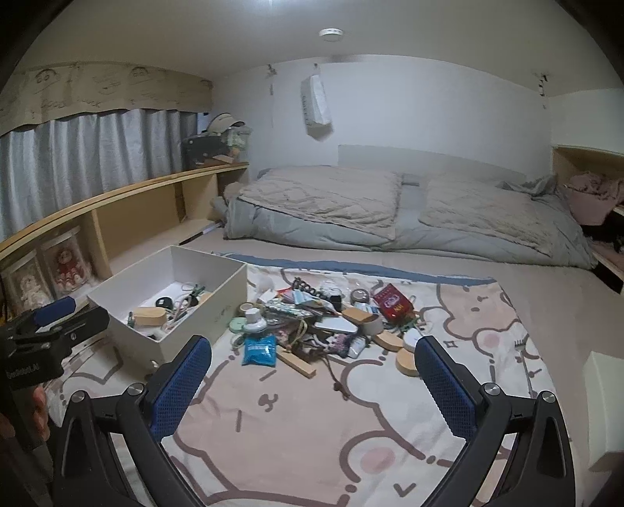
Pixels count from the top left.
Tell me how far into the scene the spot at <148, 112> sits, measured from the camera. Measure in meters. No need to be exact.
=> 0.82 m from the camera.
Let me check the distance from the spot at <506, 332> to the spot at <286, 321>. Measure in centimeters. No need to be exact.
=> About 50 cm.
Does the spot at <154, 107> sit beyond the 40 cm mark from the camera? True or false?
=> true
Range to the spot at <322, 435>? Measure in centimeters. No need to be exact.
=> 27 cm from the camera.
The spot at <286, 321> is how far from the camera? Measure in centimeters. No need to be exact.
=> 45 cm, roughly.
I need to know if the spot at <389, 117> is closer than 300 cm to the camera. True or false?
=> true
